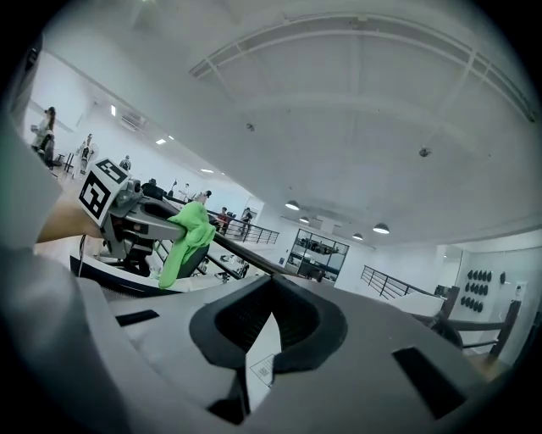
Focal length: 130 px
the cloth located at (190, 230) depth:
0.7ft
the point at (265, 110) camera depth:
7.4ft
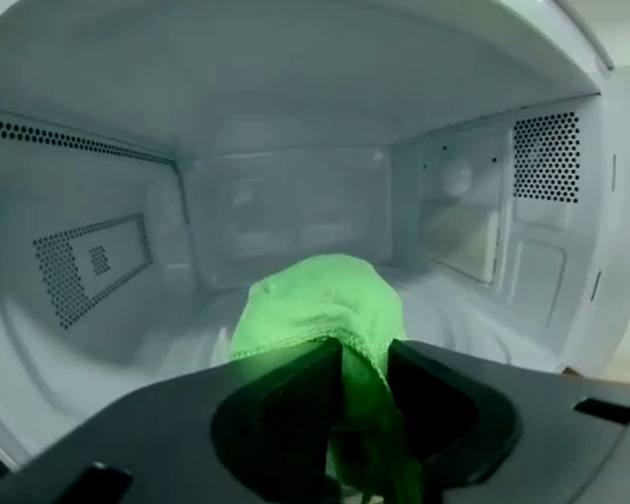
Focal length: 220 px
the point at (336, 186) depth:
1.0ft
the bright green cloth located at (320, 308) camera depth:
0.3ft
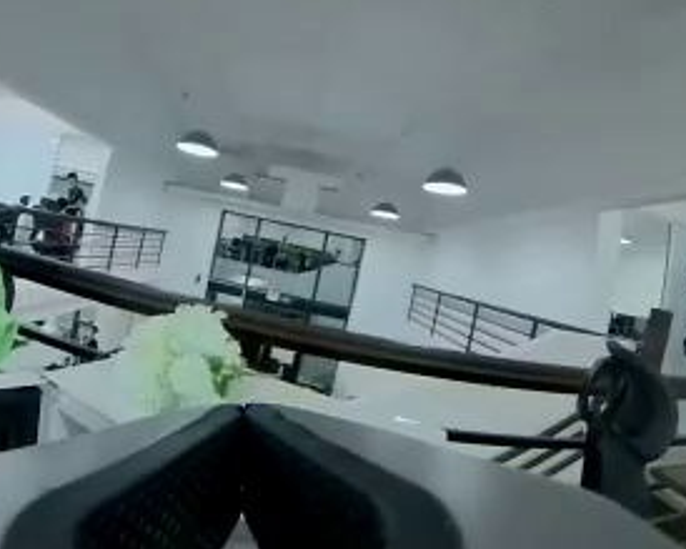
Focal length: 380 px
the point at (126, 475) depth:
0.2ft
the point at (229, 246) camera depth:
23.0ft
